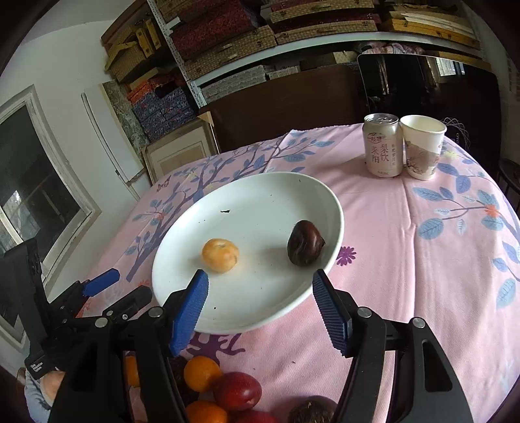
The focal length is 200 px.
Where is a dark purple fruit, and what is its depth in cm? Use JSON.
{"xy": [305, 243], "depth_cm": 18.9}
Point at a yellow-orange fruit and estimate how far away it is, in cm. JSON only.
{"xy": [220, 254], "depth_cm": 22.0}
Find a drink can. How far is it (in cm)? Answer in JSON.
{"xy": [383, 150], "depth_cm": 23.3}
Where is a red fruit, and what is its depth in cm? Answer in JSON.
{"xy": [237, 390], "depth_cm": 10.9}
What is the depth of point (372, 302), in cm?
15.2
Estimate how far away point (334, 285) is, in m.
0.181
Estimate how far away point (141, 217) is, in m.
0.466
